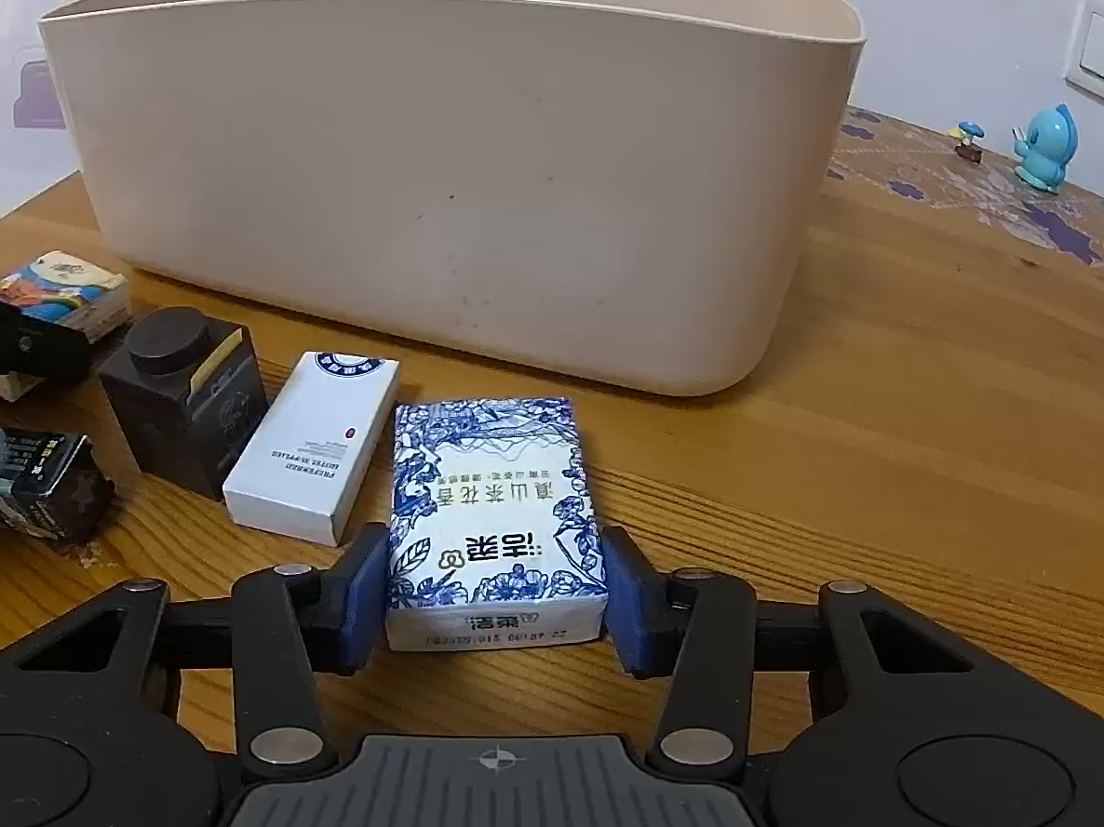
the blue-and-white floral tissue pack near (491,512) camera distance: 14.1 centimeters.
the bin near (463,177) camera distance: 17.5 centimeters.
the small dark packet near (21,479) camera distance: 15.5 centimeters.
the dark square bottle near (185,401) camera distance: 16.3 centimeters.
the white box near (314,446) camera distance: 18.1 centimeters.
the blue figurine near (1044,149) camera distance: 39.9 centimeters.
